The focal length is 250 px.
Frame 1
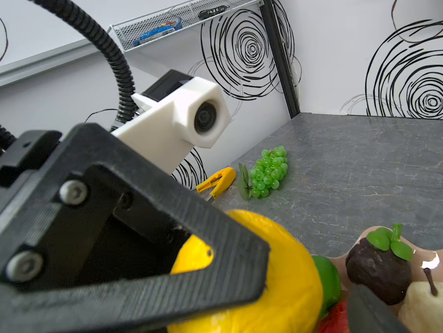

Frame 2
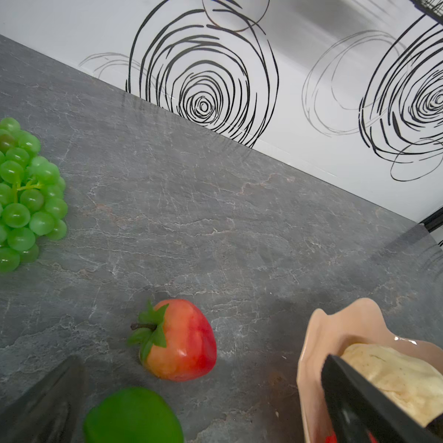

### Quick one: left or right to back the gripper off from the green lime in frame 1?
left

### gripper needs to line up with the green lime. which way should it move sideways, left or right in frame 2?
left

